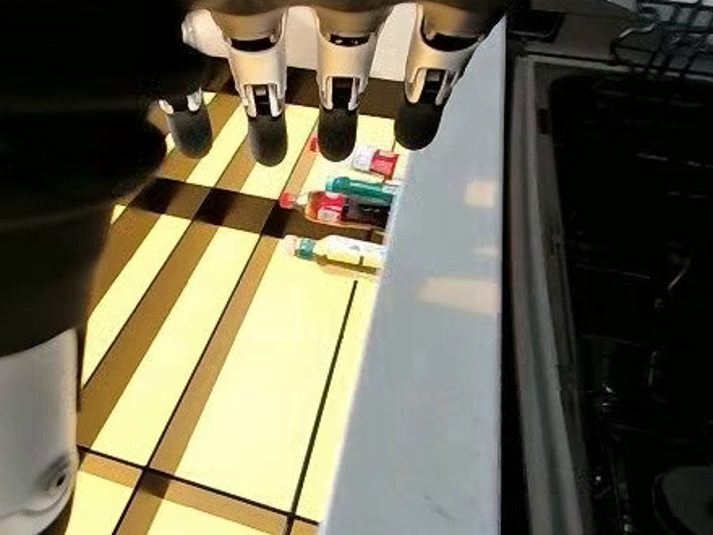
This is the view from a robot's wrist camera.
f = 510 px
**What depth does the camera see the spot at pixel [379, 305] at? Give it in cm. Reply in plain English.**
The distance from the camera to the spot at pixel [379, 305] is 16.0 centimeters.

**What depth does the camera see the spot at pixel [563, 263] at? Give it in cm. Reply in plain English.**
In this image, the depth of the spot at pixel [563, 263] is roughly 28.1 centimeters.

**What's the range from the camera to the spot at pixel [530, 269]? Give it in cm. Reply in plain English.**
The distance from the camera to the spot at pixel [530, 269] comes out to 26.0 centimeters.

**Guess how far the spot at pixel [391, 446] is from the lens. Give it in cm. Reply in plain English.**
The image puts the spot at pixel [391, 446] at a depth of 12.5 centimeters.

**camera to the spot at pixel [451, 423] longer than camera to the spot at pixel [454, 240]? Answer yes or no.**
no

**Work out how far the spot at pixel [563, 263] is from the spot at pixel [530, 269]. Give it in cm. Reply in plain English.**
In the real scene, the spot at pixel [563, 263] and the spot at pixel [530, 269] are separated by 3.0 centimeters, point to point.

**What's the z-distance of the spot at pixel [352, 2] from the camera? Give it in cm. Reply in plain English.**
The distance from the camera to the spot at pixel [352, 2] is 8.3 centimeters.

